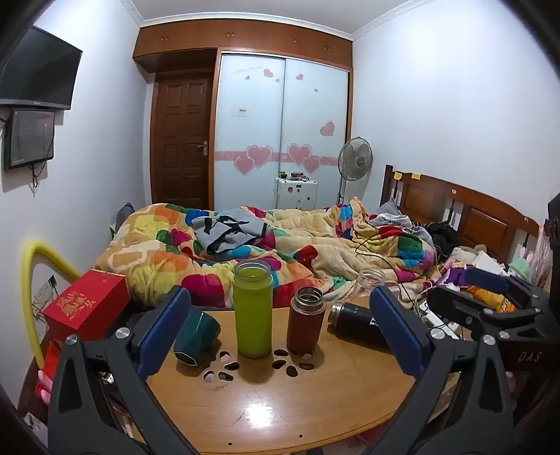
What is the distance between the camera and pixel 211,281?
0.623 m.

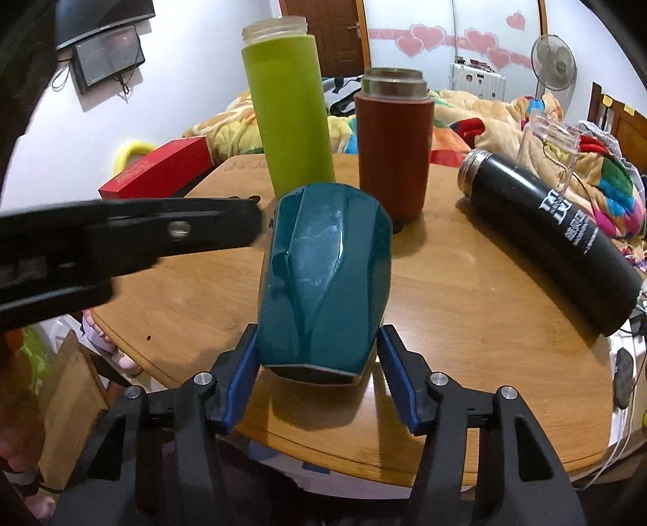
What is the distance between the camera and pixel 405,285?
0.168 m.

